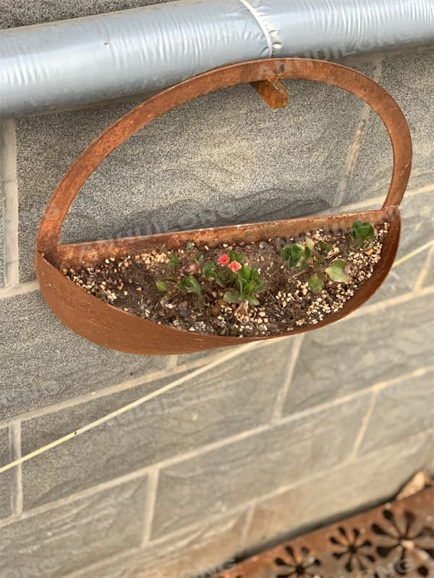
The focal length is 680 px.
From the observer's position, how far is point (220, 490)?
1658mm

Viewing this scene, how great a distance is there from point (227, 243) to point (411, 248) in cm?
52

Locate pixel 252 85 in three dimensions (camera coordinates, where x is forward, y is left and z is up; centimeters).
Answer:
(92, -5, 28)

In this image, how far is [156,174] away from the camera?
39.1 inches

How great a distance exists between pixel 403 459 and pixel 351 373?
1.85 feet

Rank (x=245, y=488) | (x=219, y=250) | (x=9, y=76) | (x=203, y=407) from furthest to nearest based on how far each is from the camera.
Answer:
(x=245, y=488) > (x=203, y=407) > (x=219, y=250) > (x=9, y=76)

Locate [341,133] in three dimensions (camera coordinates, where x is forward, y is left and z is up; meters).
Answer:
(1.12, -0.21, 0.26)

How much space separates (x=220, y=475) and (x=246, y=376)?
32 cm

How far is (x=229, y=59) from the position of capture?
0.83 metres

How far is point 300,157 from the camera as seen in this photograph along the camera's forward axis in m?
1.11

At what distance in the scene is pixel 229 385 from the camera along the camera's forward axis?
1.42 meters

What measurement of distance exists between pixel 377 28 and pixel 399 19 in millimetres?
37

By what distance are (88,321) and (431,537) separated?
1.40 metres

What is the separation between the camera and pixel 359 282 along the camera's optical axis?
1.12 metres

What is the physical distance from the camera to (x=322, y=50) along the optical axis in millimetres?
889

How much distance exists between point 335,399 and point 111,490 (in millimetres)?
597

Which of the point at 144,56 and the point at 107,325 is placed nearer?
the point at 144,56

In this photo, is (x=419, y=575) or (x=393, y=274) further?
(x=419, y=575)

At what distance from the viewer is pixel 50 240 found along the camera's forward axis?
0.90m

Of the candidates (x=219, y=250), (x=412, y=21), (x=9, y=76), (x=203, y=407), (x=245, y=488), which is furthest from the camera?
(x=245, y=488)

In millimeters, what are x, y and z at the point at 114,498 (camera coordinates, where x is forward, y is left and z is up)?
(1454, 220, -449)

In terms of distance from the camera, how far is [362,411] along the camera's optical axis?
1781 mm

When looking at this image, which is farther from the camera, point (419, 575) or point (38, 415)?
point (419, 575)
